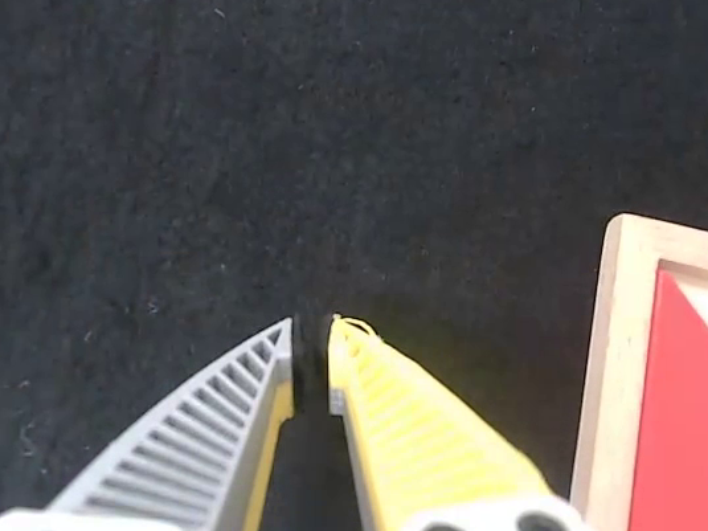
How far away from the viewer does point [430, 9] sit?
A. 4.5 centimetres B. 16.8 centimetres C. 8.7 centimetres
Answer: B
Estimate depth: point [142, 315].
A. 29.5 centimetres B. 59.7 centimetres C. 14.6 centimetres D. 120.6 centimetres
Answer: C
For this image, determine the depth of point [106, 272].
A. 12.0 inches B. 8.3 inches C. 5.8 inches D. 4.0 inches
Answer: C
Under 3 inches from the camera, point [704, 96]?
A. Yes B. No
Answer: B
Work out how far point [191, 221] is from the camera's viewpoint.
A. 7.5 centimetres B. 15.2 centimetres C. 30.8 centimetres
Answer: B
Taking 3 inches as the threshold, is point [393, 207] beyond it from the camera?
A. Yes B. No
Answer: A
